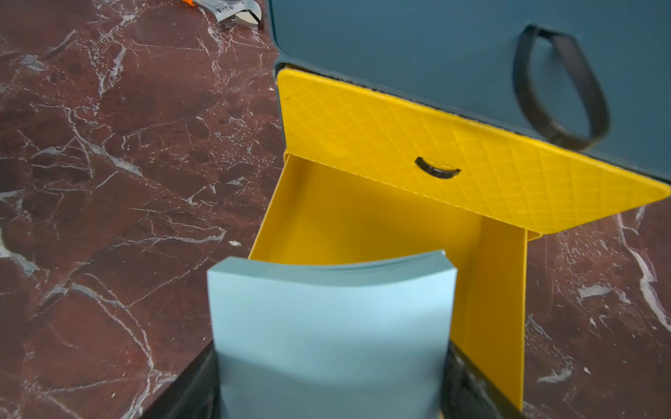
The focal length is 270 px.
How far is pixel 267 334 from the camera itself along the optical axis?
0.270ft

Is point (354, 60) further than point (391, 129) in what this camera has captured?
No

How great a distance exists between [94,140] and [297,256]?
0.229 meters

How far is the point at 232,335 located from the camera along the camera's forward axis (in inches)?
3.30

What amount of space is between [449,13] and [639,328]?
13.04 inches

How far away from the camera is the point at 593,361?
0.240m

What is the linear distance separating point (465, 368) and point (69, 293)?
28.3 cm

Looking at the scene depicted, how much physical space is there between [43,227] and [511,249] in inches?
15.15

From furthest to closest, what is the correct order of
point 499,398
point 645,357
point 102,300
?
1. point 645,357
2. point 102,300
3. point 499,398

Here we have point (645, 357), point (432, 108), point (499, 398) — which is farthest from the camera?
point (645, 357)

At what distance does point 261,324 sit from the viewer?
82mm

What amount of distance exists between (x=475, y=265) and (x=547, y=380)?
9.9 cm

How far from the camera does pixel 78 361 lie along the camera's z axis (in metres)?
0.198

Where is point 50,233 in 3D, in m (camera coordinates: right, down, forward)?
(-0.245, 0.019, 0.224)

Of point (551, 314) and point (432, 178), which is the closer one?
point (432, 178)

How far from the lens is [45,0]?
12.11 inches

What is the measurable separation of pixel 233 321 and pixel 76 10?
0.444m

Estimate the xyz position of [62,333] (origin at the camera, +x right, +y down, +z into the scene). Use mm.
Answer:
(-208, 88, 202)

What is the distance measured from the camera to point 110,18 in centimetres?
30.8

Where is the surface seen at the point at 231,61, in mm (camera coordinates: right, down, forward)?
(-122, -162, 306)

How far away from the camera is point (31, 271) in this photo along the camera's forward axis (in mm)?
213

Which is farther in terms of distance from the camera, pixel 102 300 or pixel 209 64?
pixel 209 64

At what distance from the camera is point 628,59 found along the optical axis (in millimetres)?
82
